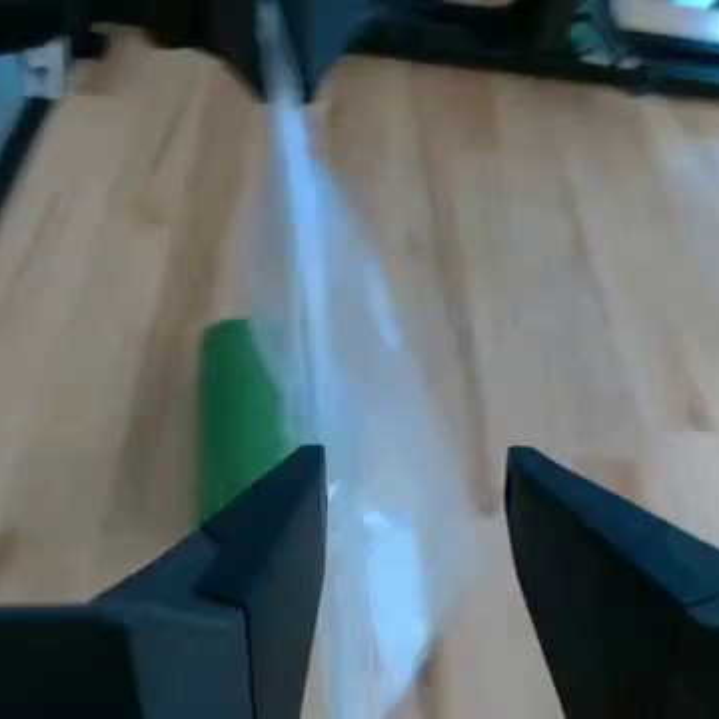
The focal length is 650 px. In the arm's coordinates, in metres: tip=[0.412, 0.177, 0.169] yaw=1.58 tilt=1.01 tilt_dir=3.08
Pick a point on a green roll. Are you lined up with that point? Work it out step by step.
Green roll: pixel (242, 442)
Where the gripper would land if lowered straight down: (334, 682)
Gap right in the picture ≈ -0.043 m
Gap up in the picture ≈ 0.083 m
Picture right, in the arm's axes = (cos(yaw), sin(yaw)) = (cos(1.58), sin(1.58)) = (-0.009, 1.000)
Picture up, in the arm's axes = (-sin(yaw), cos(yaw)) = (-1.000, -0.009)
Move = gap right * picture right + gap up * picture up = -0.043 * (-0.009, 1.000) + 0.083 * (-1.000, -0.009) = (-0.083, -0.044) m
Target = tip + move = (0.412, 0.177) + (-0.083, -0.044) = (0.329, 0.133) m
Distance to move = sqrt((-0.083)^2 + (-0.044)^2) = 0.094 m
Lined up (within 0.02 m)? 0.094 >= 0.02, so no
